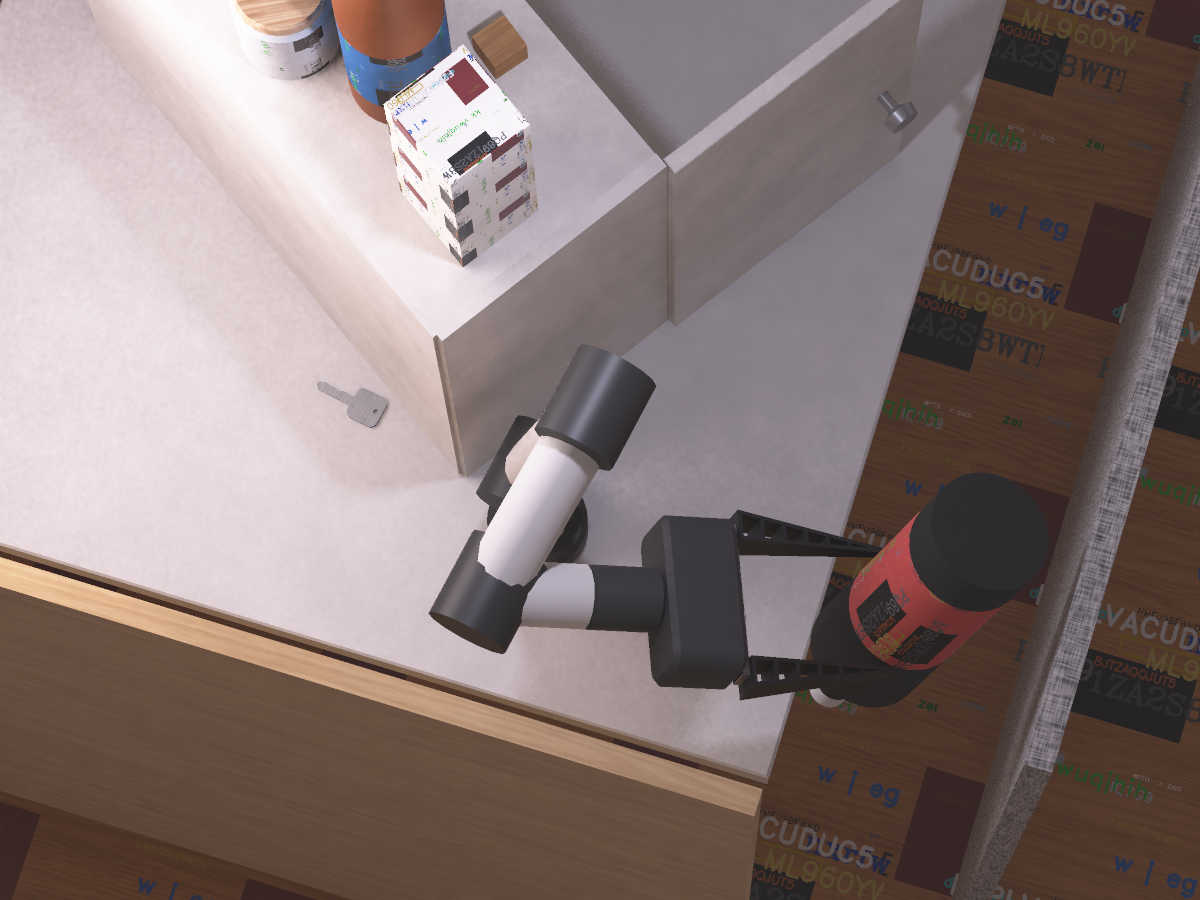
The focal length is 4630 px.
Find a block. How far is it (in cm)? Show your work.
Pixel: (500, 47)
Endpoints: (486, 27), (513, 67)
Apparent size = sqrt((513 - 486)^2 + (67 - 27)^2) = 48 px
Actual size ≈ 3.4 cm
Depth = focal length * actual size / apparent size = 4630 * 3.4 / 48 = 328.0 cm
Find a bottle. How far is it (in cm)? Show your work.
Pixel: (931, 587)
Endpoints: (878, 553), (965, 641)
Apparent size = sqrt((965 - 878)^2 + (641 - 553)^2) = 124 px
Actual size ≈ 8.7 cm
Depth = focal length * actual size / apparent size = 4630 * 8.7 / 124 = 324.8 cm
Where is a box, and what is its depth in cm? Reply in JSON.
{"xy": [463, 155], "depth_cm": 308.8}
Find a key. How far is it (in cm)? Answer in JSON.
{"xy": [358, 404], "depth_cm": 369.0}
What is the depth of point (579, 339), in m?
3.551
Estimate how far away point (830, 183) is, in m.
3.656
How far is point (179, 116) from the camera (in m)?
3.665
